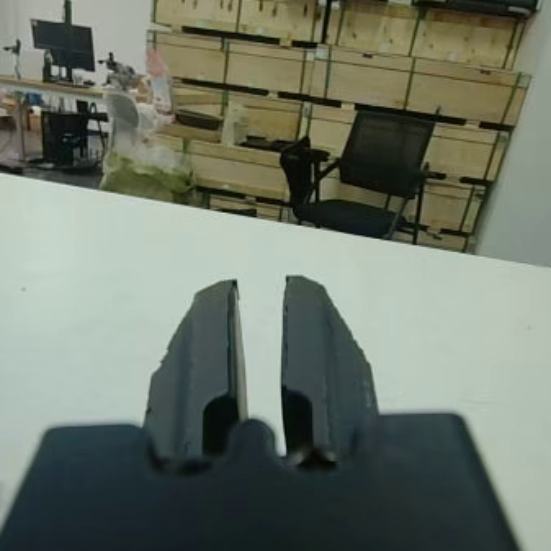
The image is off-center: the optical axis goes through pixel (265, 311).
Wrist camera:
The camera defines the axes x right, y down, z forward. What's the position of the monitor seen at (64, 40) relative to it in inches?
(-56.4, -76.3, 135.9)

